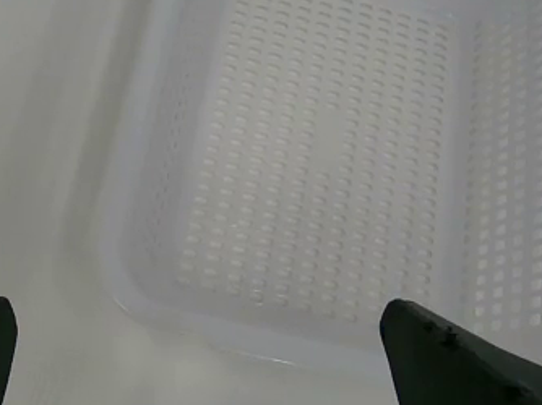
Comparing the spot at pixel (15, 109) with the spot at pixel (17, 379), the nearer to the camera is the spot at pixel (17, 379).
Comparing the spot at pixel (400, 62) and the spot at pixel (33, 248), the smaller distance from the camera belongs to the spot at pixel (33, 248).
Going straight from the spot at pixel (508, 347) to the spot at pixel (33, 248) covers 29 cm.
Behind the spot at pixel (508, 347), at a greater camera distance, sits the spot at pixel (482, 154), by 8 cm.
